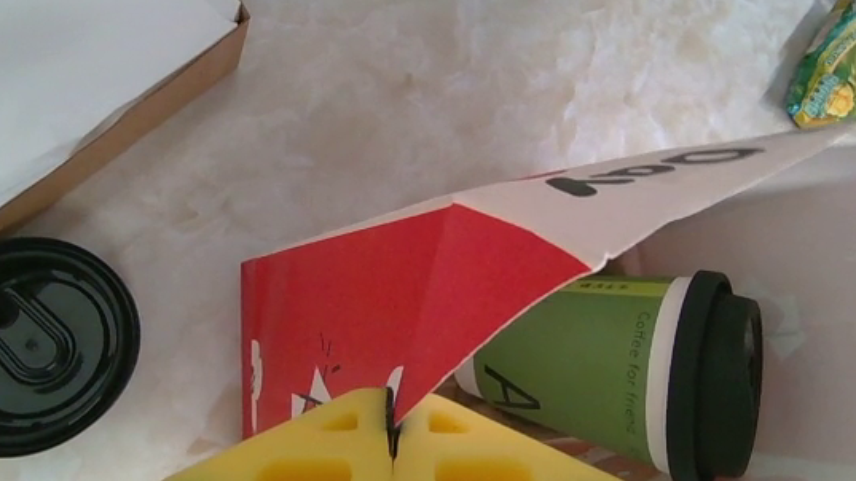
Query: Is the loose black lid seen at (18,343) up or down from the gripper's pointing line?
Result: down
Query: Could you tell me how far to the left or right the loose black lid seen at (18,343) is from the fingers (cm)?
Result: 16.2 cm to the left
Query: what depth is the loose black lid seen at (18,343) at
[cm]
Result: 26.9 cm
